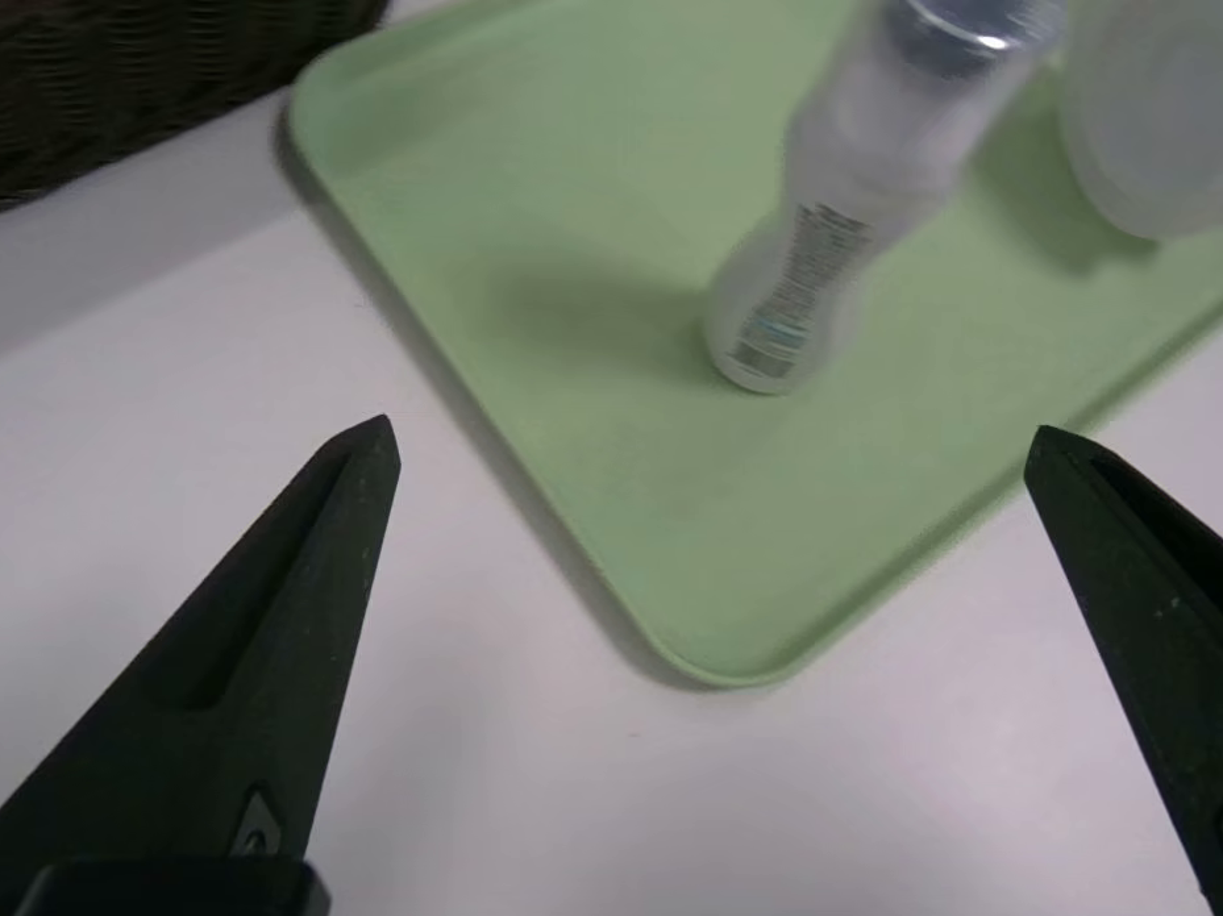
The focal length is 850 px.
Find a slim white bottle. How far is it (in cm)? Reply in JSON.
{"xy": [936, 61], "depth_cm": 16.7}
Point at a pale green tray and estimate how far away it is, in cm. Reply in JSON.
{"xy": [537, 136], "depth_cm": 31.9}
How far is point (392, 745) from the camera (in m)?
0.24
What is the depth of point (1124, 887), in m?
0.26
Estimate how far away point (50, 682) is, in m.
0.24
